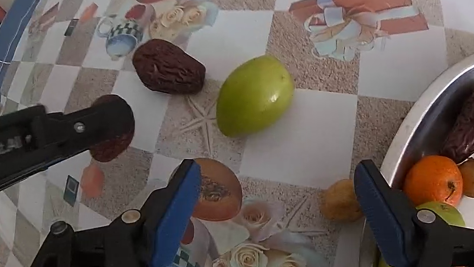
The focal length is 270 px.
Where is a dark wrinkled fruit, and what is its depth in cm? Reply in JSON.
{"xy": [165, 68], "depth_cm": 16.5}
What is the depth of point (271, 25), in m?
0.19
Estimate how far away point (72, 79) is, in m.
0.22
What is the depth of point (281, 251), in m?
0.13
